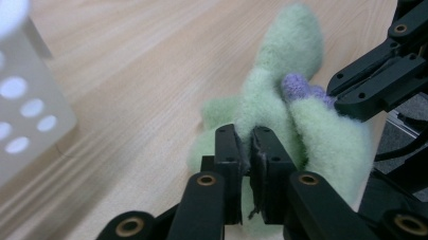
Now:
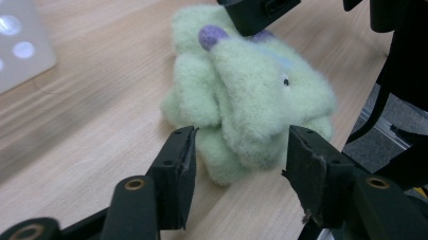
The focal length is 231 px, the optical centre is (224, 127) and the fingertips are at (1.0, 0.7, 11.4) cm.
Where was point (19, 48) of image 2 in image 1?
[42, 123]
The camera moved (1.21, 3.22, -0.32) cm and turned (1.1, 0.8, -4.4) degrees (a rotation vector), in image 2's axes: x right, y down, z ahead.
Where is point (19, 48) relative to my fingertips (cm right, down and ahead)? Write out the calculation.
Same point in image 1: (42, 123)
Lens distortion: small
Corrected for the turn = (42, 123) rotated by (-1.1, -0.8, 4.4) degrees = (38, 113)
Parallax in y = 113 − 48 = 65 px
Pixels from centre = 113 − 127 = -14 px
Depth = (focal length × move down − pixels from centre × move ahead) / parallax = (231 × 3.22 − (-14) × (-0.32)) / 65 = (743.82 − 4.48) / 65 = 739.34 / 65 = 11.4 cm
Right of the camera = (x − centre x) × depth / focal length = (19 − 224) × 11.4 / 231 = -10.1 cm
Down from the camera = (y − centre y) × depth / focal length = (48 − 127) × 11.4 / 231 = -3.9 cm
From the fingertips = (right, down, depth) − fingertips = (-10.1, -3.9, 11.4) − (1.0, 0.7, 11.4) = (-11.1, -4.6, 0.0) cm
Would the fingertips close on that exact spot? no
